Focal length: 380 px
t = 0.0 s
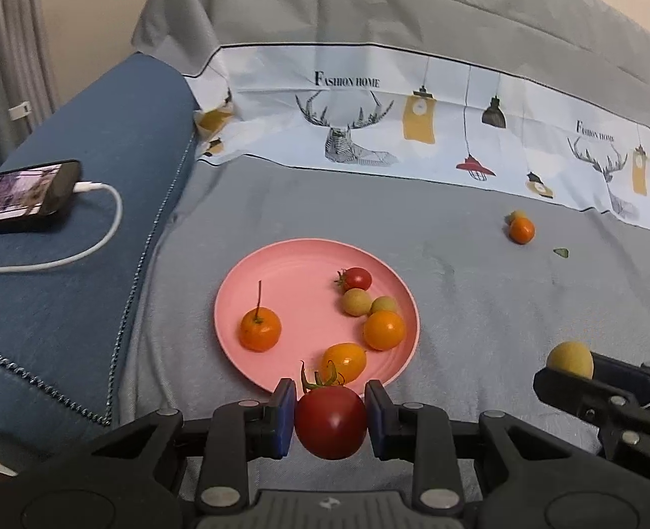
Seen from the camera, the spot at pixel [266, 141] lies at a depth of 0.620 m.
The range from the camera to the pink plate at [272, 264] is 0.409 m.
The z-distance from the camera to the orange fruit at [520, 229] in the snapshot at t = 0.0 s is 0.495 m.
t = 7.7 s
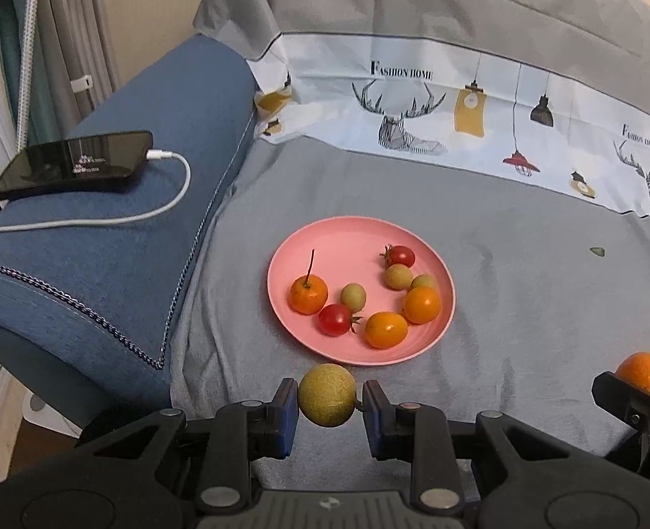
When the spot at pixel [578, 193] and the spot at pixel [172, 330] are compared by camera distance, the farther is the spot at pixel [578, 193].
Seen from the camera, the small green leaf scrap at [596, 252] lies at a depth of 0.482 m.
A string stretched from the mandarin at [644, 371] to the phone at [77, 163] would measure 0.437 m.
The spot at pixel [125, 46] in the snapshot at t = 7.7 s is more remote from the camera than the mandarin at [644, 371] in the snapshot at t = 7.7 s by 0.672 m.
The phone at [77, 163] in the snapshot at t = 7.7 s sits 0.275 m from the camera.
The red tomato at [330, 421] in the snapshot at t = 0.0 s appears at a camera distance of 0.122 m.
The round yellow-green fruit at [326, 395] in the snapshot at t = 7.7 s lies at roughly 0.132 m from the camera.
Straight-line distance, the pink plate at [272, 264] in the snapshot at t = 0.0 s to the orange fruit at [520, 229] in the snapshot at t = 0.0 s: 0.359 m.
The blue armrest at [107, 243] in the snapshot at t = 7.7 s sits 0.255 m from the camera.
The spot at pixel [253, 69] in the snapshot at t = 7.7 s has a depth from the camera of 0.582 m.
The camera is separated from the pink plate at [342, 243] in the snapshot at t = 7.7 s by 0.445 m.
